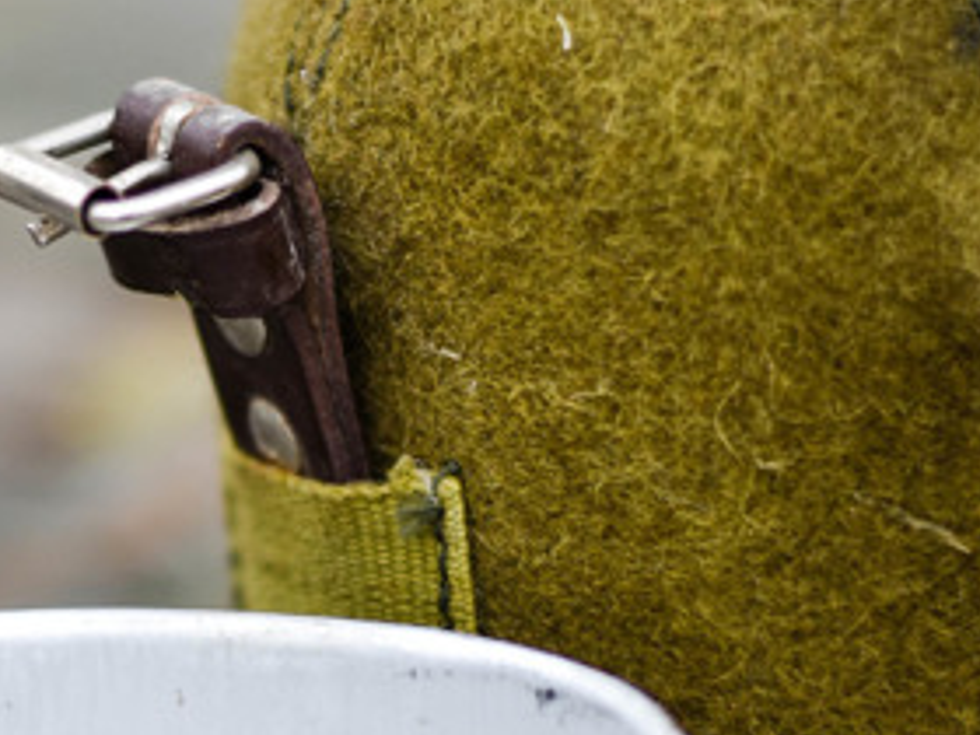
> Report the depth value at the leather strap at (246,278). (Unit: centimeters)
About 57.9 centimeters from the camera.
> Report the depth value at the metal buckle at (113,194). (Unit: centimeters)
About 57.3 centimeters from the camera.
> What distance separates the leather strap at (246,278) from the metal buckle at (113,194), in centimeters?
Straight line: 1.9 centimeters.
